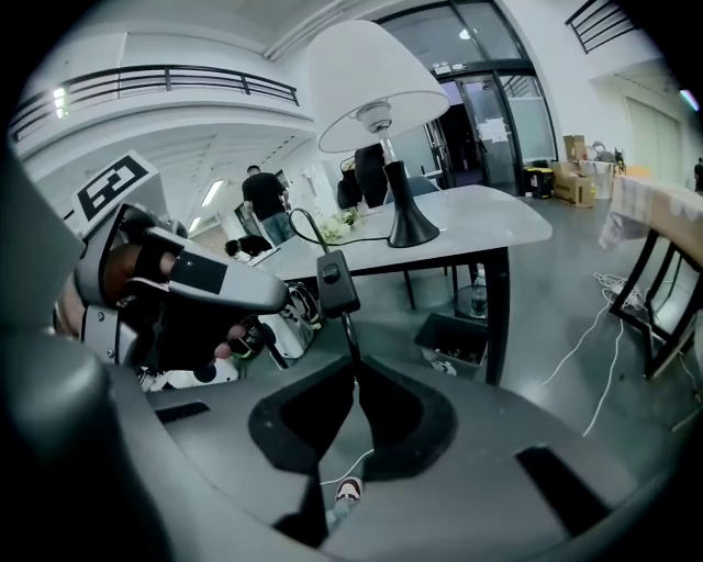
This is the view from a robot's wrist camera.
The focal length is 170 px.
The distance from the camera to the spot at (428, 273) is 1.4 m.
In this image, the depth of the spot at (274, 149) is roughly 3.1 m.
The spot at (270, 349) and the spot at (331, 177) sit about 3.3 m from each other.
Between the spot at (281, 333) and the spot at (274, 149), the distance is 4.2 m.
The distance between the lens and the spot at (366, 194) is 1.7 m.
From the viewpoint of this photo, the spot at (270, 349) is 0.9 m away.
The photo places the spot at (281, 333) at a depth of 1.0 m.
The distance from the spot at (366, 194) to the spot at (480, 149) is 2.6 m.
